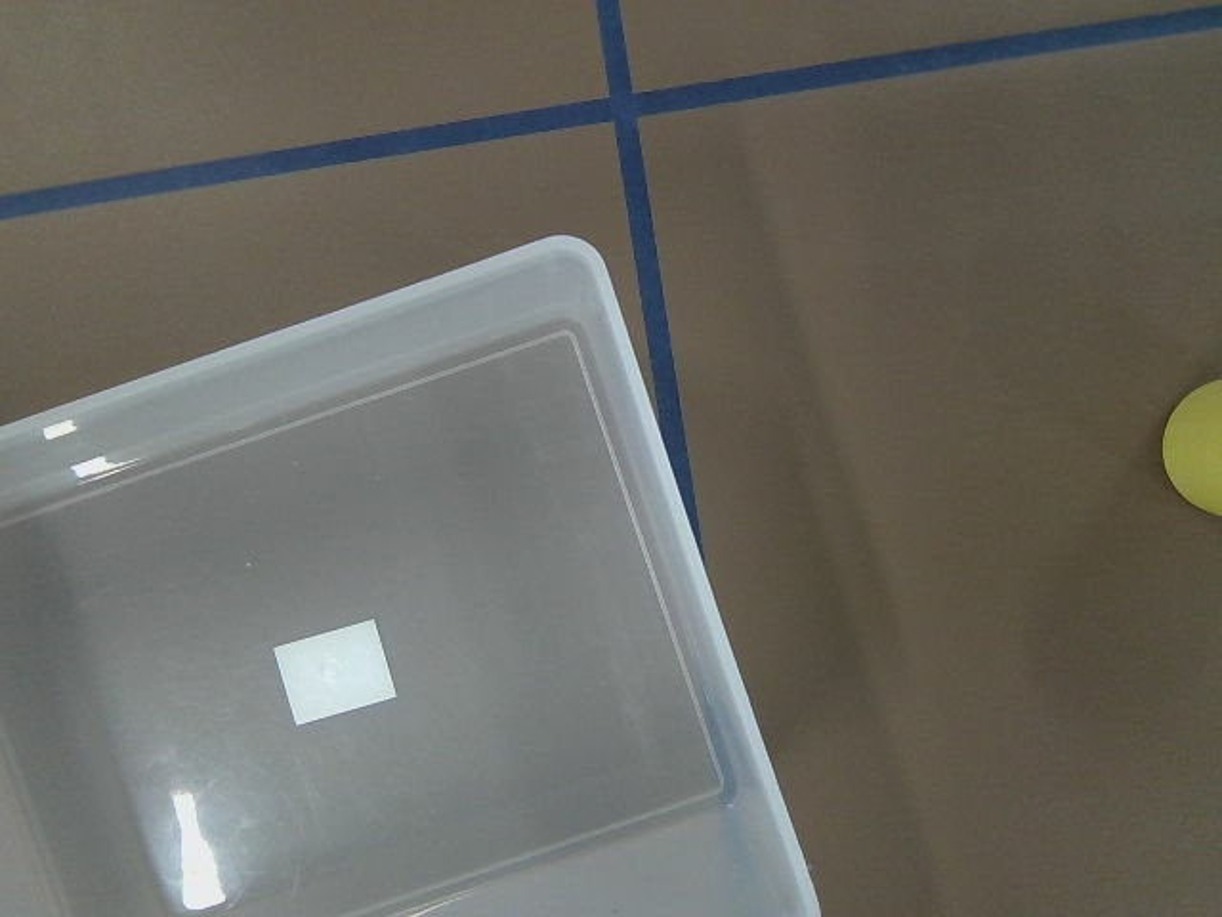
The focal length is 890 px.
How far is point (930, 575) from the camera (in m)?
0.38
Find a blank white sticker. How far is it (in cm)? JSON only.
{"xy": [333, 677], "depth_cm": 37.9}
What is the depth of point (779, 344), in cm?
38.0
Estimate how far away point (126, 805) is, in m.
0.38
